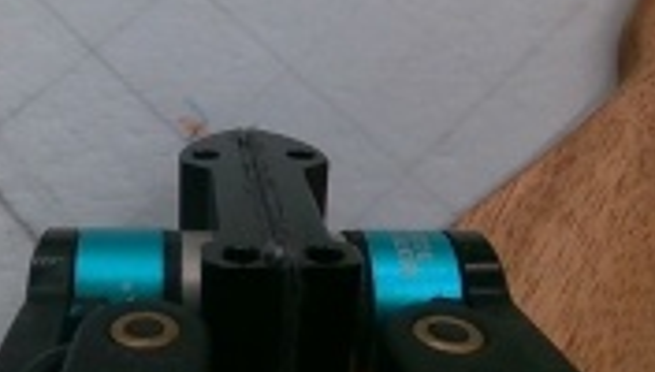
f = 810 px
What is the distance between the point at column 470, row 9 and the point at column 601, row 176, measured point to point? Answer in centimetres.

3.2 cm.

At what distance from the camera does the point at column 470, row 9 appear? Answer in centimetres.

13.0 cm.

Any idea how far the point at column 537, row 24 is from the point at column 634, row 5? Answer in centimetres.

1.5 cm.

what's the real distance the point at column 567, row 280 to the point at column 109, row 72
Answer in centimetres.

7.1 cm.

